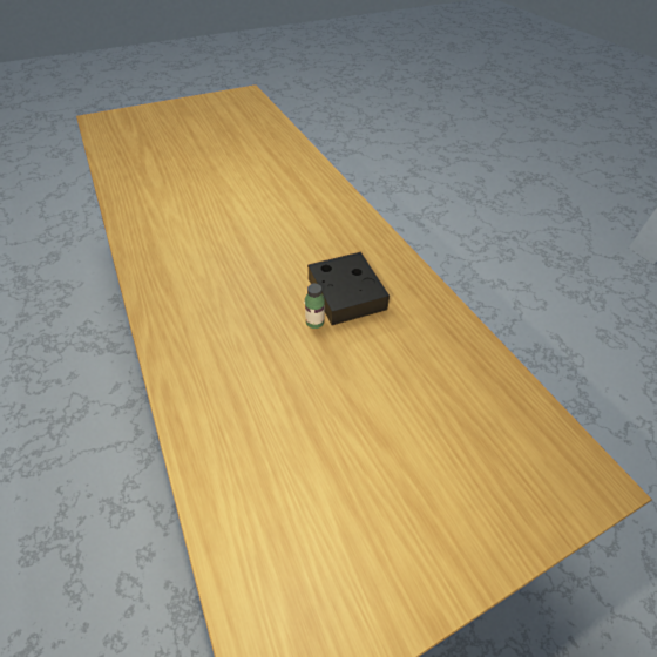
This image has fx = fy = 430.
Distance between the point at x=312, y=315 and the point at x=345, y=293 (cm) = 9.7
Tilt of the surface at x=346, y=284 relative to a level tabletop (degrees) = 0
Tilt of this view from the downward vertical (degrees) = 40
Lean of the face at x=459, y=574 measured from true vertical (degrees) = 90
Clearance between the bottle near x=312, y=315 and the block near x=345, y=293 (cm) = 0.9
